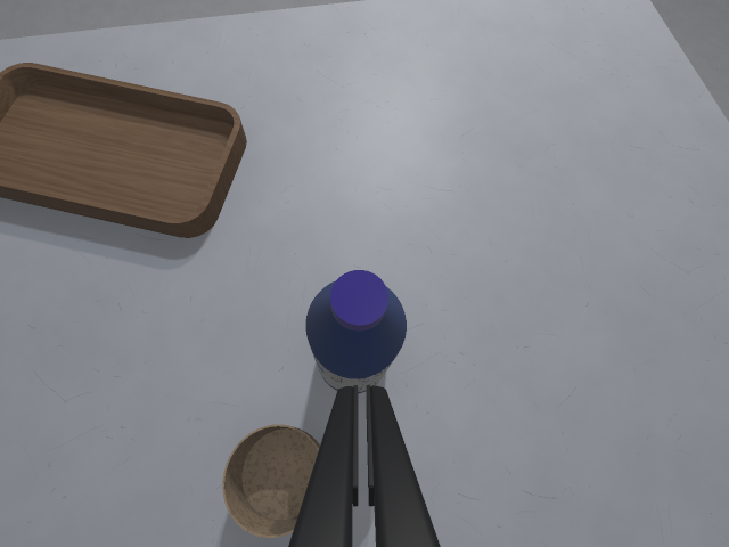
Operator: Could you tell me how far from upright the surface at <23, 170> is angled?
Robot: 90 degrees.
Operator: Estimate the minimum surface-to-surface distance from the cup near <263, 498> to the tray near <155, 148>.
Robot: 8 in.
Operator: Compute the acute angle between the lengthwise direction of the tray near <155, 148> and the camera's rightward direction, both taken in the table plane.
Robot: 12 degrees.
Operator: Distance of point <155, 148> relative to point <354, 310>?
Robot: 14 in.
